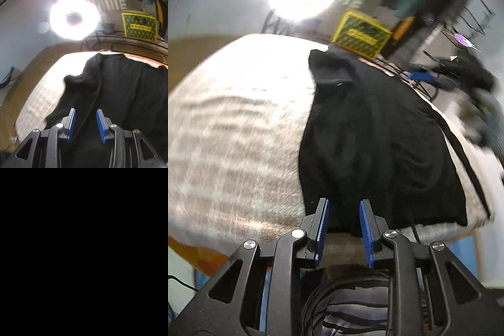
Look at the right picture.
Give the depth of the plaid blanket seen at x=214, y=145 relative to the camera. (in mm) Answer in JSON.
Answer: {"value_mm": 148}
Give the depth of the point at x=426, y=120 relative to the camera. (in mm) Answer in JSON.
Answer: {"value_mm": 454}
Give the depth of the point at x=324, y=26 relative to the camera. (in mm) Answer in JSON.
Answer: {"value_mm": 762}
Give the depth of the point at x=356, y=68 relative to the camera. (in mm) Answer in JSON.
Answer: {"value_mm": 392}
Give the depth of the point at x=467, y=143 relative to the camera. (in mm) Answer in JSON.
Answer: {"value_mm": 685}
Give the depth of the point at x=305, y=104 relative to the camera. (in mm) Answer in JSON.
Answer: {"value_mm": 250}
